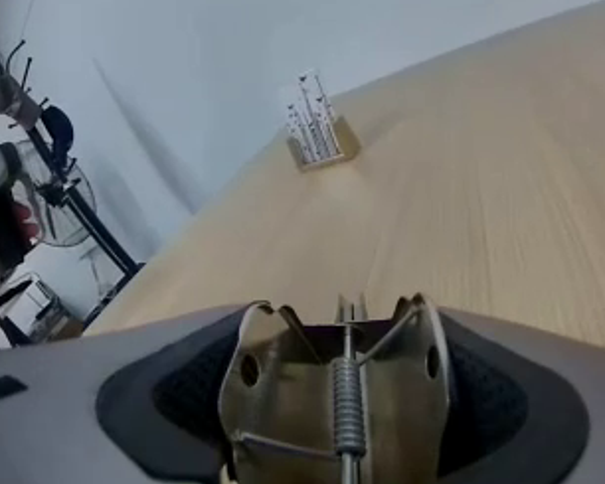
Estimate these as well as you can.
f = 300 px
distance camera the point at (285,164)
approx. 22.4 in
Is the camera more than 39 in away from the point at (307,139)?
no
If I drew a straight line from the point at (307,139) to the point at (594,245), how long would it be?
approx. 15.7 in
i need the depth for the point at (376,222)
approx. 11.3 in
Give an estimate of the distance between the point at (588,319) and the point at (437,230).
approx. 5.2 in
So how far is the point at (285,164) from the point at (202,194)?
approx. 44.9 in
